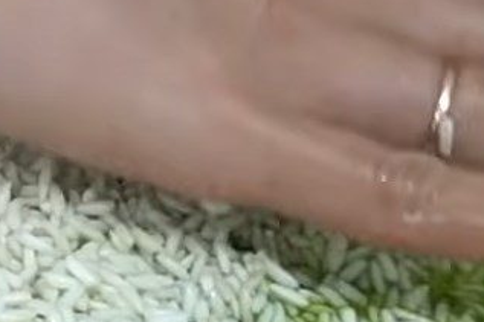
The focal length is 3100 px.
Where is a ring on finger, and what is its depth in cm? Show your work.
Pixel: (445, 115)
Opposite edges: (440, 159), (448, 64)
Apparent span = √((448 − 440)² + (159 − 64)²) = 95 px
Actual span ≈ 1.6 cm
Depth = focal length × actual span / apparent span = 3100 × 1.6 / 95 = 52.2 cm
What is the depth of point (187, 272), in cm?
53.9
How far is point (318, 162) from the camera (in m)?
0.515
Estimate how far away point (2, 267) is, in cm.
53.2
